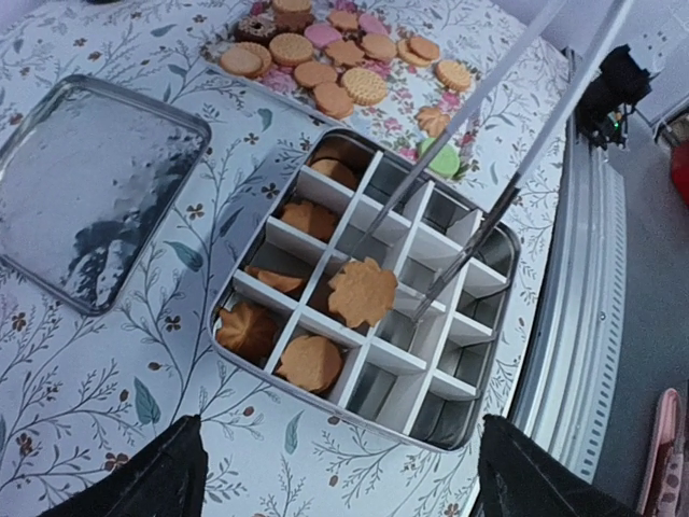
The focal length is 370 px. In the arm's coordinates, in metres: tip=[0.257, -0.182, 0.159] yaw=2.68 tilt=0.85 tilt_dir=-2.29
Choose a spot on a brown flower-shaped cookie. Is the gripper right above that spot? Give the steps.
Brown flower-shaped cookie: at (248, 331)
Spot straight below the gripper: (279, 408)
Gap right in the picture ~ -0.024 m
Gap up in the picture ~ 0.050 m
Picture right, in the arm's axes = (cos(yaw), sin(yaw)) = (cos(2.68), sin(2.68)) = (-0.895, 0.445)
Picture up, in the arm's axes = (-sin(yaw), cos(yaw)) = (-0.445, -0.895)
Move = gap right * picture right + gap up * picture up = -0.024 * (-0.895, 0.445) + 0.050 * (-0.445, -0.895) = (-0.001, -0.055) m
Goal = tip + move = (0.257, -0.182) + (-0.001, -0.055) = (0.256, -0.237) m
Distance to move = sqrt((-0.001)**2 + (-0.055)**2) = 0.055 m
Lined up (within 0.02 m)? 0.055 >= 0.02, so no
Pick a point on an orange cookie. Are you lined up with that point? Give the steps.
Orange cookie: at (362, 296)
Spot straight below the gripper: (279, 408)
Gap right in the picture ~ 0.042 m
Gap up in the picture ~ 0.069 m
Picture right, in the arm's axes = (cos(yaw), sin(yaw)) = (cos(2.68), sin(2.68)) = (-0.895, 0.445)
Picture up, in the arm's axes = (-sin(yaw), cos(yaw)) = (-0.445, -0.895)
Move = gap right * picture right + gap up * picture up = 0.042 * (-0.895, 0.445) + 0.069 * (-0.445, -0.895) = (-0.068, -0.043) m
Goal = tip + move = (0.257, -0.182) + (-0.068, -0.043) = (0.189, -0.225) m
Distance to move = sqrt((-0.068)**2 + (-0.043)**2) = 0.080 m
Lined up (within 0.02 m)? 0.080 >= 0.02, so no
